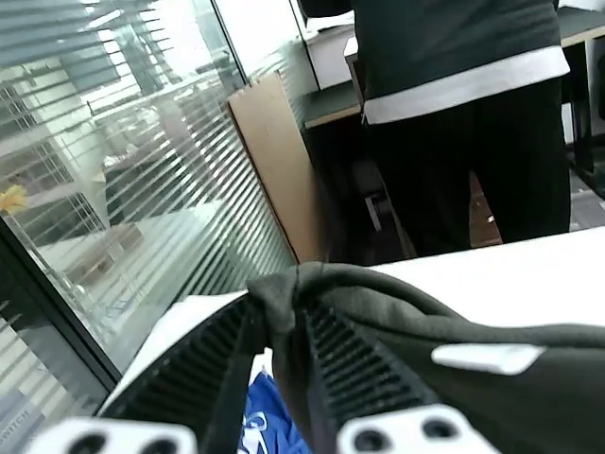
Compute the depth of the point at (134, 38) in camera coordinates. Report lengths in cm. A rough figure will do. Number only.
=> 113
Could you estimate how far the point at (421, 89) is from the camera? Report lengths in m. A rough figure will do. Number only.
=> 0.85
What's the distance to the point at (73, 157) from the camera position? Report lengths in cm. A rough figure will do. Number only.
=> 85
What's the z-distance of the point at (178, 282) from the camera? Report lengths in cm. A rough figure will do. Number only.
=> 107
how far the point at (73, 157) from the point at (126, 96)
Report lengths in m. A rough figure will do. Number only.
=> 0.27
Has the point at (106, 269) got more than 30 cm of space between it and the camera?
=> yes
